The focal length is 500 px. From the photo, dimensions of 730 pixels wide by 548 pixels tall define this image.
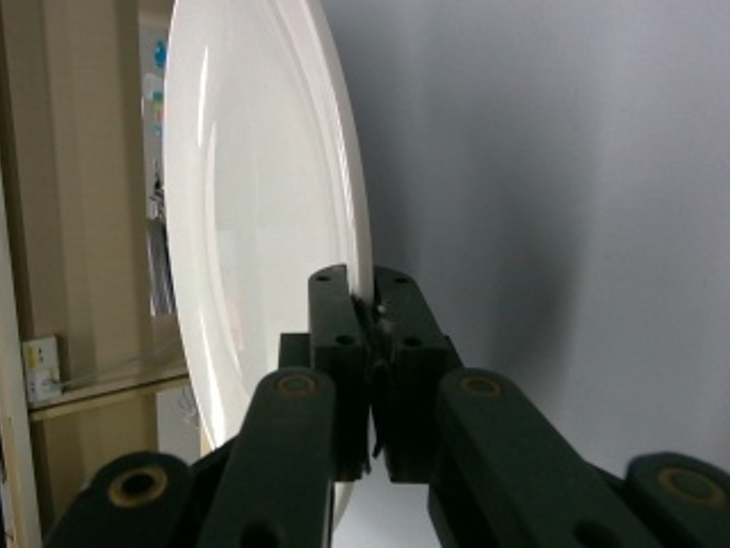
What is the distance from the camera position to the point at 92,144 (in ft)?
3.801

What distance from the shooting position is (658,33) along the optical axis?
102mm

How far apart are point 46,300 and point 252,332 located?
48.68 inches

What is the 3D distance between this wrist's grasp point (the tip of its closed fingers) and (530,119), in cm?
6.2

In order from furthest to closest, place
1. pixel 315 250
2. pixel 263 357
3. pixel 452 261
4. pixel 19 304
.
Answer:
pixel 19 304, pixel 263 357, pixel 315 250, pixel 452 261

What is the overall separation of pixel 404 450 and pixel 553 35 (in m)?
0.098

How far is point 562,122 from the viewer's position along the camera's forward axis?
0.118 metres

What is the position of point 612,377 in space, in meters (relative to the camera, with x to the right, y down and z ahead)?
(0.055, 0.023, 0.115)

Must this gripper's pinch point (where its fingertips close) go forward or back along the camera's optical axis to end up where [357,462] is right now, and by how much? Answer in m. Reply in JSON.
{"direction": "back", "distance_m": 0.031}

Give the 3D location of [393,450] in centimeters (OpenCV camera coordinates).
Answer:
(0.4, 2.9, 8.1)

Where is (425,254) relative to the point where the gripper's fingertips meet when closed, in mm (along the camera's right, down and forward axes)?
(19, -13, 39)

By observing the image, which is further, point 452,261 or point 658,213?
point 452,261

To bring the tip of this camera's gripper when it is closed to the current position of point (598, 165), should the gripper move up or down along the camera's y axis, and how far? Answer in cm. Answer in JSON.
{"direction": "up", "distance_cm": 3.1}

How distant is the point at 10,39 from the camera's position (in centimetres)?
100.3

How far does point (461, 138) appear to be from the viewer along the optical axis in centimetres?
13.9

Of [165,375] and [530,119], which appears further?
[165,375]

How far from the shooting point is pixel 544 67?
120 millimetres

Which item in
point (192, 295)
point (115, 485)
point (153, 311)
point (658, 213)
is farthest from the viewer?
point (153, 311)

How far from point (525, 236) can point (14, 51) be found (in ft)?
4.244

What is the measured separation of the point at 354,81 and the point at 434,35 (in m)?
0.035

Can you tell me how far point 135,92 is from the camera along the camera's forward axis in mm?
1188

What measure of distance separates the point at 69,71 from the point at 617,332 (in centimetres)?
131.9

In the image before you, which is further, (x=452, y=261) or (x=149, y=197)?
(x=149, y=197)

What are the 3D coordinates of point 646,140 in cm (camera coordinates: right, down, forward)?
(5.7, -2.7, 10.6)

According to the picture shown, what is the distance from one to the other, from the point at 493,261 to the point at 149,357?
1474 millimetres

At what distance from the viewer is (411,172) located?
15.3 cm

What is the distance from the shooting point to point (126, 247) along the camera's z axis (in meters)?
1.282
